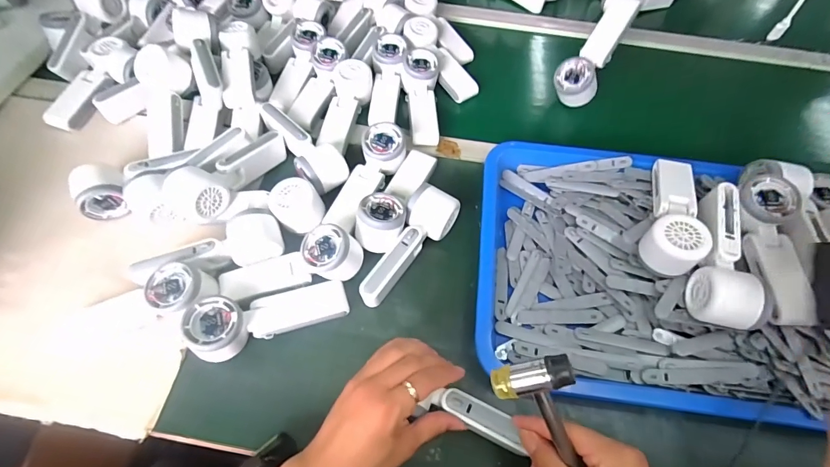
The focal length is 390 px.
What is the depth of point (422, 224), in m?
0.436
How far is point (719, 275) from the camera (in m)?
0.403
